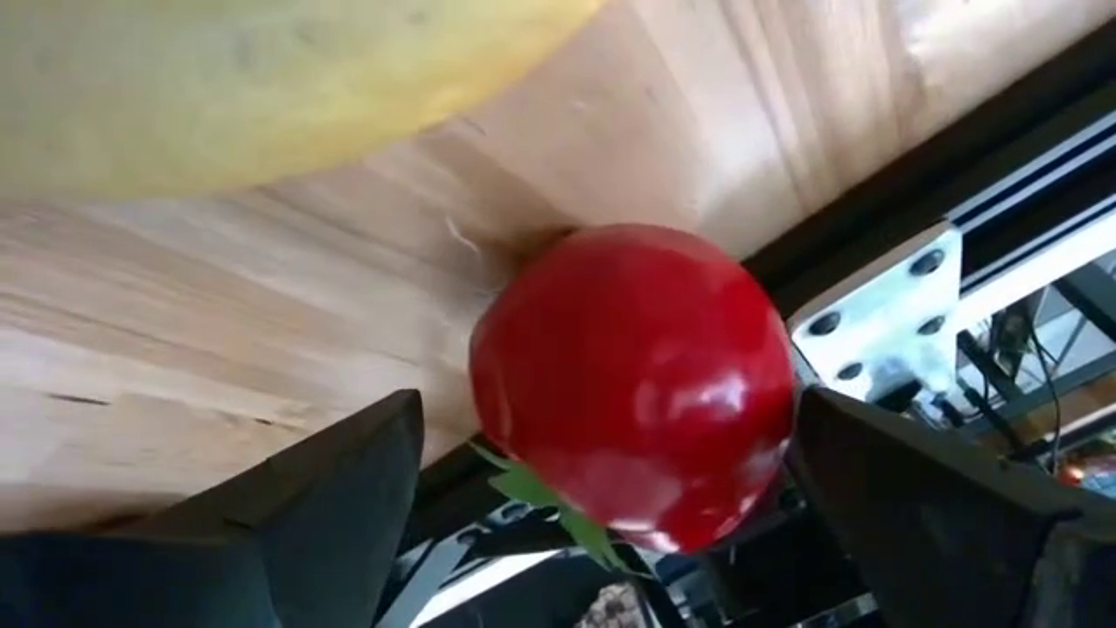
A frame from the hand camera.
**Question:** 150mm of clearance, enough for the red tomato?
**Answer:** Yes

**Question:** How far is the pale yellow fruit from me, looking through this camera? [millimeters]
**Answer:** 80mm

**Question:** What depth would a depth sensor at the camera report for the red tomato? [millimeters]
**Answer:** 96mm

